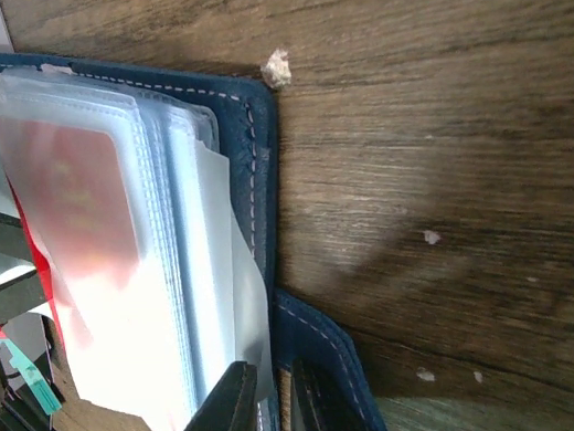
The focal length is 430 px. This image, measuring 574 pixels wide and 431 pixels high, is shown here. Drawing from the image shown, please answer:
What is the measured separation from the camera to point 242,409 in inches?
2.81

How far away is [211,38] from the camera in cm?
7.5

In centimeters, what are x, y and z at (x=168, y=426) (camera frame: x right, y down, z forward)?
(-3.2, 5.7, 11.4)

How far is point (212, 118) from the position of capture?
0.074 metres

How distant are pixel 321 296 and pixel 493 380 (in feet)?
0.105

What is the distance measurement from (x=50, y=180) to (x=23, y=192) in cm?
1.4

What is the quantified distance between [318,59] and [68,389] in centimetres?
24.3

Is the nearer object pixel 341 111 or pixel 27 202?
pixel 341 111

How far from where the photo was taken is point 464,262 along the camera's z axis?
0.063 meters

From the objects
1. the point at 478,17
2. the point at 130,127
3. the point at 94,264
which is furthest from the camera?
the point at 94,264

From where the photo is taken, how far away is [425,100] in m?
0.058

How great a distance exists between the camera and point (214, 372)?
0.096m

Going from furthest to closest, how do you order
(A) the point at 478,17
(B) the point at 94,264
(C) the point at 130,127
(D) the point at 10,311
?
(D) the point at 10,311 → (B) the point at 94,264 → (C) the point at 130,127 → (A) the point at 478,17

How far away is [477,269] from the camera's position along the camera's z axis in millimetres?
62

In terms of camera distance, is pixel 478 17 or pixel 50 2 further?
pixel 50 2

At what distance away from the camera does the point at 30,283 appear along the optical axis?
0.436 feet

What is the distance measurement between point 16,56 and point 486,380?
135 mm

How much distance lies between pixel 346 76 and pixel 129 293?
6.7cm

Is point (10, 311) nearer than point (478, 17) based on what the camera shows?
No

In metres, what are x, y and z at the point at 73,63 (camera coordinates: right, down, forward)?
(-0.050, -0.036, 0.099)

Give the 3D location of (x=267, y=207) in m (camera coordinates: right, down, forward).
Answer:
(-0.003, -0.001, 0.076)

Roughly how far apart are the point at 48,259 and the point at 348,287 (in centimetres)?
8.8

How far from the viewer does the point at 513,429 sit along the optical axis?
0.227 feet
